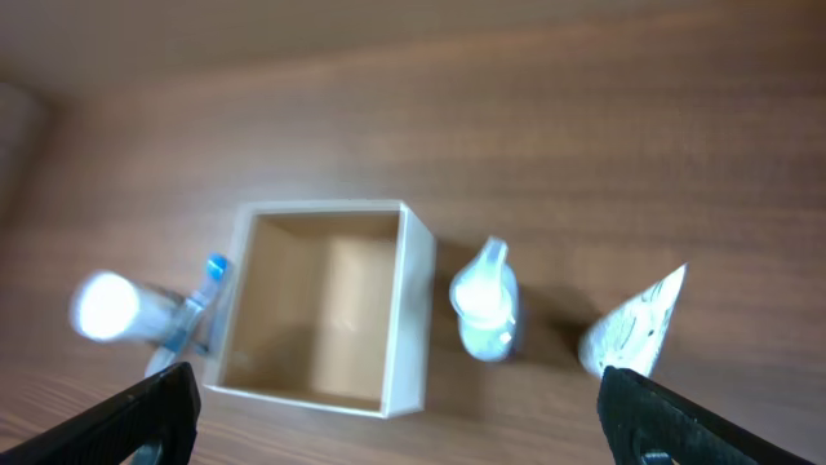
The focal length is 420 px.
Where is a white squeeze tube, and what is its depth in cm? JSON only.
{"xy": [119, 311], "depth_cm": 50.2}
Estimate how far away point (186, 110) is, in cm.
70.4
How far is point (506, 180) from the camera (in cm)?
48.0
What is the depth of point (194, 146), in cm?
67.0
